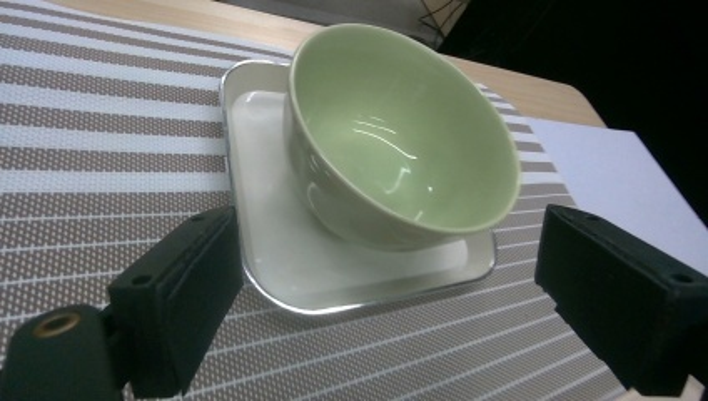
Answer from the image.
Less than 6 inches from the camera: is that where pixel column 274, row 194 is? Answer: No.
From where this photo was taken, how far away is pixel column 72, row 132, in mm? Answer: Pixel column 72, row 132 sits about 165 millimetres away.
